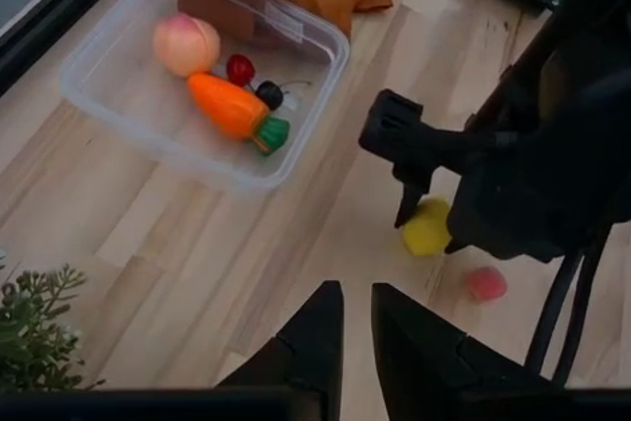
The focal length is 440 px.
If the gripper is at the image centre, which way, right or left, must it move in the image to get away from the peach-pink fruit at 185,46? right
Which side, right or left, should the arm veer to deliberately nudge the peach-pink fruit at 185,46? left
